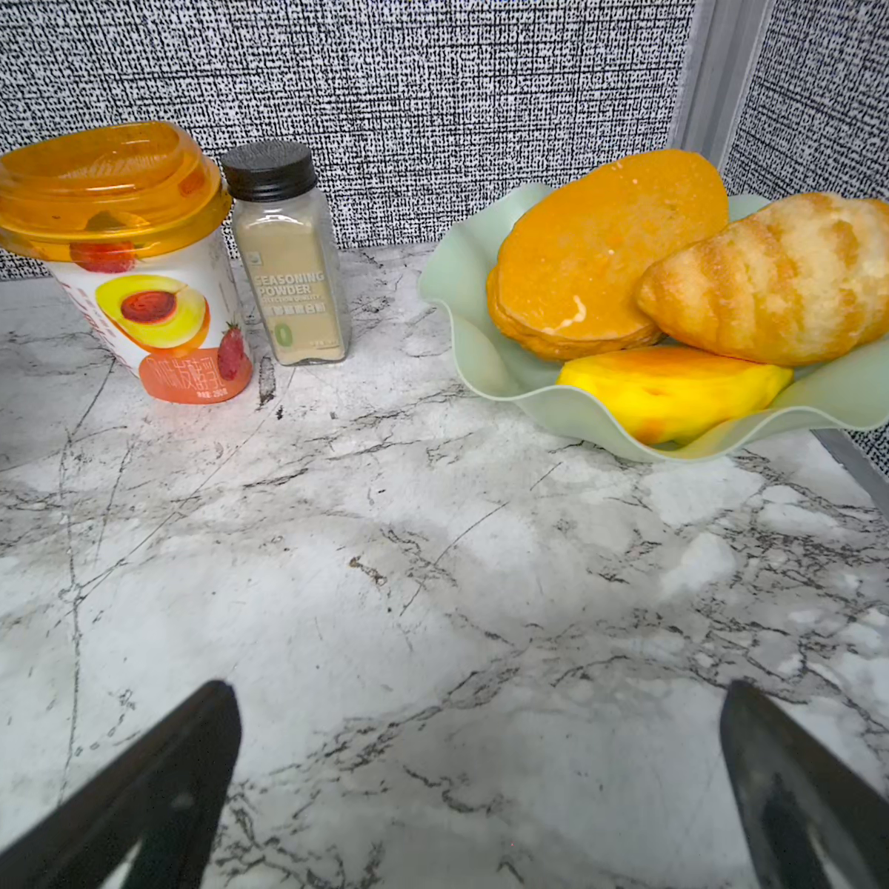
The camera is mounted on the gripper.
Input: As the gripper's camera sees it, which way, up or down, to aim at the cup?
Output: up
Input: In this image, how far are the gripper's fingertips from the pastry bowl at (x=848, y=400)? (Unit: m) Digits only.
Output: 0.193
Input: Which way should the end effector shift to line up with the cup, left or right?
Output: left
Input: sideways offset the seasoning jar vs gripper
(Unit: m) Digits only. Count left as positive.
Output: 0.103
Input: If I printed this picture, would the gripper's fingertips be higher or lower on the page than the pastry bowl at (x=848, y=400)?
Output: lower
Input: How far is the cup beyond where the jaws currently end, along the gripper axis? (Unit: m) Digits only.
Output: 0.160
